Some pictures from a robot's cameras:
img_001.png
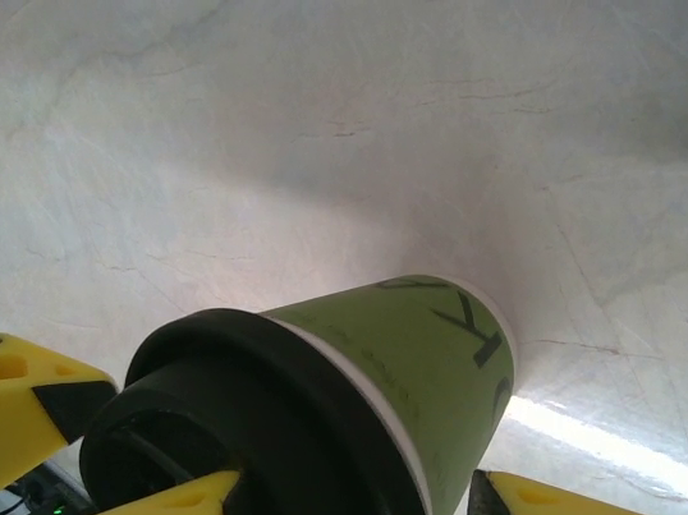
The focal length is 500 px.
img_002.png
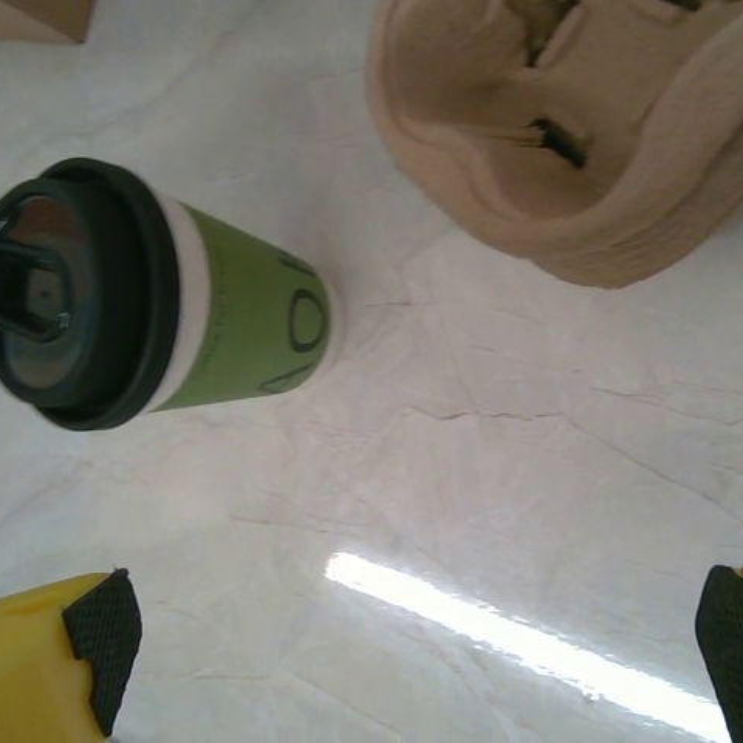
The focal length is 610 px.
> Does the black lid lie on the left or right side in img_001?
left
